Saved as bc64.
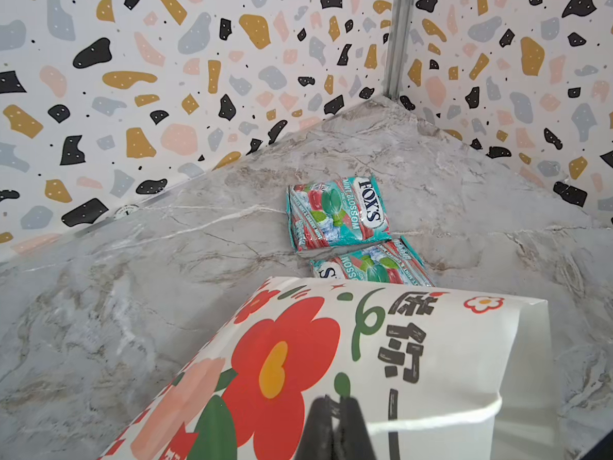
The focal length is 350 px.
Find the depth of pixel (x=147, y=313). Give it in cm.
45.5 centimeters

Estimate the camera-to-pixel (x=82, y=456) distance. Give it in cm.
35.8 centimeters

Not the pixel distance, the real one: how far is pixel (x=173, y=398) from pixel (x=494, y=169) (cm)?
59.9 centimeters

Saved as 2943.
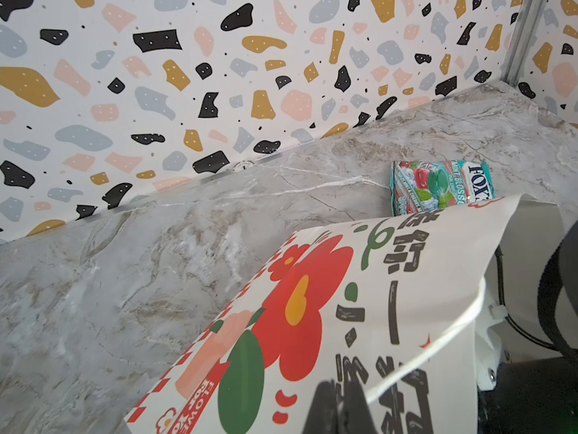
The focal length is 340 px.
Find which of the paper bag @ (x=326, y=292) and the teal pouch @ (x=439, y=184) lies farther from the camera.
the teal pouch

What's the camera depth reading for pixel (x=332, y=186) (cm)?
53.3 centimeters

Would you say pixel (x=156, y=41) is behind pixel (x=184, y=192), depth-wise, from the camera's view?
no

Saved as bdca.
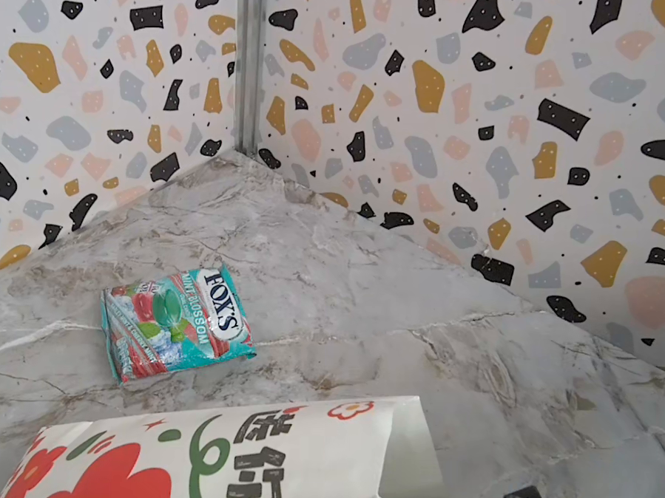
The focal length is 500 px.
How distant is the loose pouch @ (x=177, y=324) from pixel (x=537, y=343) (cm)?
40.3 centimeters

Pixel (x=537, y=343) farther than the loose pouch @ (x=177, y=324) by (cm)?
12.4 centimeters

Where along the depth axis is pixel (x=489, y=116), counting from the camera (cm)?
67.5 centimeters

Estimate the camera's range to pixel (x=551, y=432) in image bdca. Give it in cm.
50.9 centimeters

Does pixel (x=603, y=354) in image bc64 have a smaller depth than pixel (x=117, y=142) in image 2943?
yes

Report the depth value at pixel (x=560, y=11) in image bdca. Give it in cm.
60.6 centimeters

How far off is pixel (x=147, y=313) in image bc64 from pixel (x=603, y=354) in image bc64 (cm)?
56.1 centimeters

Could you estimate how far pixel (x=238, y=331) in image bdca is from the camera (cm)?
49.3 centimeters

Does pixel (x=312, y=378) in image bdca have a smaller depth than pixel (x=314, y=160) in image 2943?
yes

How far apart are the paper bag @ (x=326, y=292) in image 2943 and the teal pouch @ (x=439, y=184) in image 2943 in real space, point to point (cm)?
32.5 centimeters

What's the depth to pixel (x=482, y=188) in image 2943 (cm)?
43.2 centimeters

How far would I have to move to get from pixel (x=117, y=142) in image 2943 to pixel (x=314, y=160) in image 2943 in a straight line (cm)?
29.7 centimeters

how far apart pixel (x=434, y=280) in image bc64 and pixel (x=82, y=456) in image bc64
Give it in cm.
42.8 centimeters

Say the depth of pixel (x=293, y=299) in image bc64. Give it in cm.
26.4 centimeters

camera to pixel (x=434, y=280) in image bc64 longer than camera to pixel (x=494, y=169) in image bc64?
no

